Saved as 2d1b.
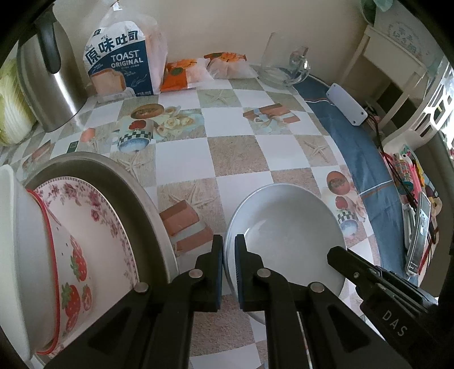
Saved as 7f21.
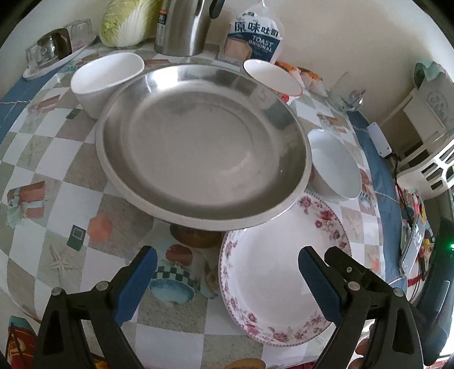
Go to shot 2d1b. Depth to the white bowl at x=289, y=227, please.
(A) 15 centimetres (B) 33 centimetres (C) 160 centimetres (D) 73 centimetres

(A) 15 centimetres

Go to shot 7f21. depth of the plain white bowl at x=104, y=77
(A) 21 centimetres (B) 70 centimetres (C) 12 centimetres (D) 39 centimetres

(A) 21 centimetres

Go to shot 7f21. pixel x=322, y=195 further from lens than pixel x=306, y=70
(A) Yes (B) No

(B) No

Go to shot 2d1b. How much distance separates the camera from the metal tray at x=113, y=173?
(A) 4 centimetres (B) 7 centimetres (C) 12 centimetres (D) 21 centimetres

(C) 12 centimetres

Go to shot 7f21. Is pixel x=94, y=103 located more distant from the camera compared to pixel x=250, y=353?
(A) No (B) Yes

(B) Yes

